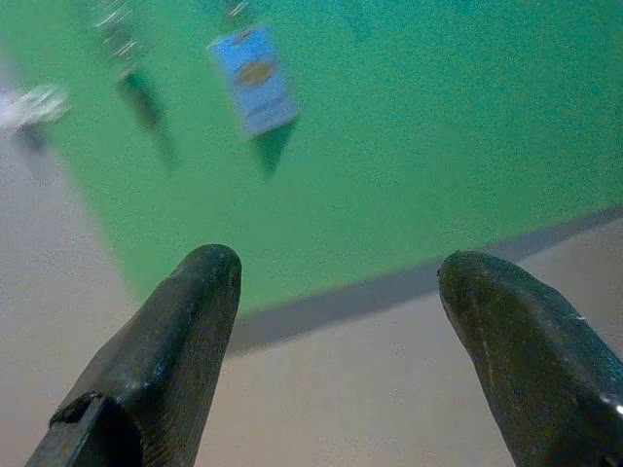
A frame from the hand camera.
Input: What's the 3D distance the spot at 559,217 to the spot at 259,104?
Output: 33 centimeters
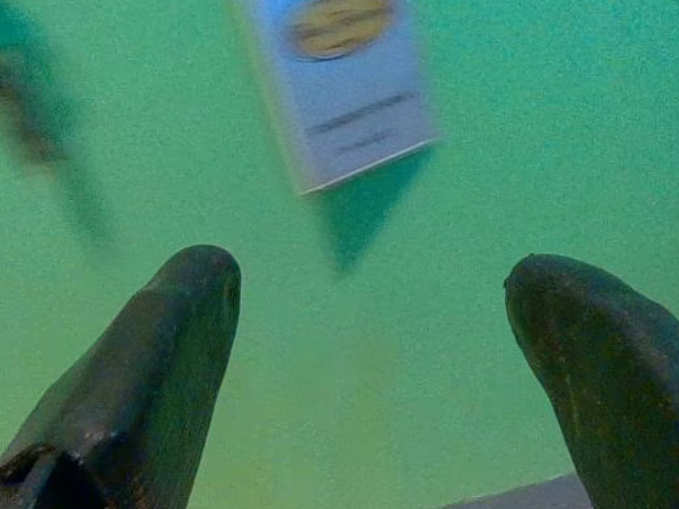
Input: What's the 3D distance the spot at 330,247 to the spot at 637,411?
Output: 19 centimeters
